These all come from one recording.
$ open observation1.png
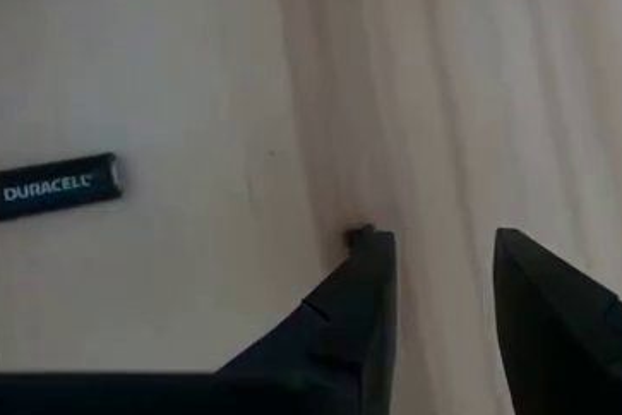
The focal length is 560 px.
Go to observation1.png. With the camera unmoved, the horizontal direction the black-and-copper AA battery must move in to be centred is right.
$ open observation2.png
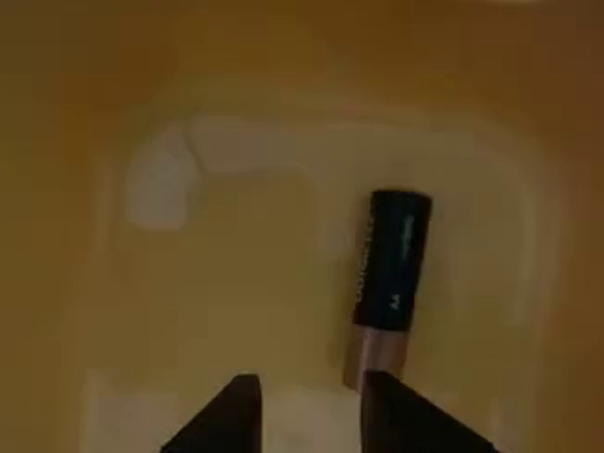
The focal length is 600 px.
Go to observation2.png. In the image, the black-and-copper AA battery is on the right.
